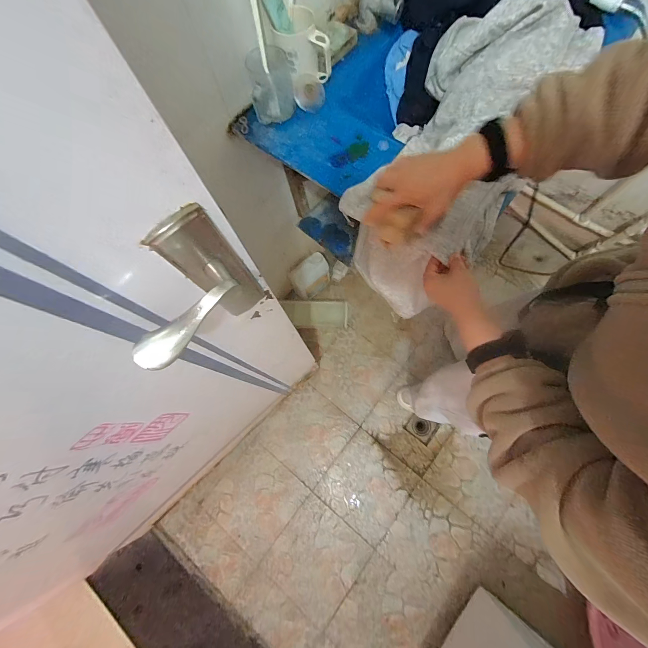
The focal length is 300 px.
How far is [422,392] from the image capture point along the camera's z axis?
92.1 cm

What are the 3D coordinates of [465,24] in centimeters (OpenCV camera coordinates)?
(28.7, -60.3, 58.2)

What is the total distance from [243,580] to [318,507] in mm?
327

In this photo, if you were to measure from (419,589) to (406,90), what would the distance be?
1.429m

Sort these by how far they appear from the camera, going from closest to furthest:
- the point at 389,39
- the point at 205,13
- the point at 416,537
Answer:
the point at 205,13
the point at 389,39
the point at 416,537

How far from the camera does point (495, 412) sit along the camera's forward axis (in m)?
0.333

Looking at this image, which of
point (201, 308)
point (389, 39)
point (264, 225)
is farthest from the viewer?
point (264, 225)

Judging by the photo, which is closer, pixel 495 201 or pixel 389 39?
pixel 495 201

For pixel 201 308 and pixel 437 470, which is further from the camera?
pixel 437 470

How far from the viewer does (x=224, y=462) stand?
45.85 inches

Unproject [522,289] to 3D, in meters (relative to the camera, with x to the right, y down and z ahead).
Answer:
(0.818, -0.144, 1.218)

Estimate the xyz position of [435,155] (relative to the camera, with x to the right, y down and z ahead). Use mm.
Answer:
(149, -223, 390)

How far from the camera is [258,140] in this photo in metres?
0.578

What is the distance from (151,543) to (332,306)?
1.050 metres

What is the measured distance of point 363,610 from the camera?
1.002 meters

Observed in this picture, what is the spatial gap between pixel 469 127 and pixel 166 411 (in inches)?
28.40

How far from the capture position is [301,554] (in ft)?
3.523

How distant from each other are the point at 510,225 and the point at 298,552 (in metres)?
1.483

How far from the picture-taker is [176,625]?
1.012 meters

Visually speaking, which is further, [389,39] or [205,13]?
[389,39]

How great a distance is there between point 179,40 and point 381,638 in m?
1.555

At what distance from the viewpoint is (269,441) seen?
119.3 centimetres

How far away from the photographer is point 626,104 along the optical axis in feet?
0.880
